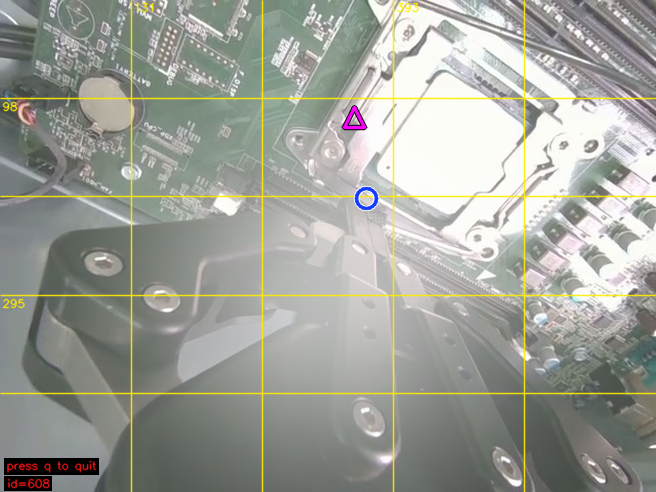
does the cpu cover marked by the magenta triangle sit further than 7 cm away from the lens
Yes
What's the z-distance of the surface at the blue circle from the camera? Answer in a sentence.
It's roughly 16.5 cm from the lens.
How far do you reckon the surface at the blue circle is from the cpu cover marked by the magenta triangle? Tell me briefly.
About 3.5 cm.
